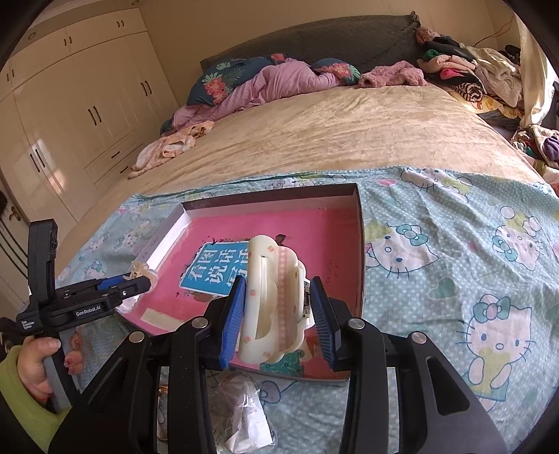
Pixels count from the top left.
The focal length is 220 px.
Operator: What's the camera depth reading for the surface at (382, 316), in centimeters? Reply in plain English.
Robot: 16.4cm, roughly.
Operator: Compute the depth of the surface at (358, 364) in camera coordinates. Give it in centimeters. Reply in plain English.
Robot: The camera is 5.2cm from the surface at (358, 364).
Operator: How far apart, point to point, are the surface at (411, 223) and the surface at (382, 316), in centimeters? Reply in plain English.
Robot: approx 12.9cm
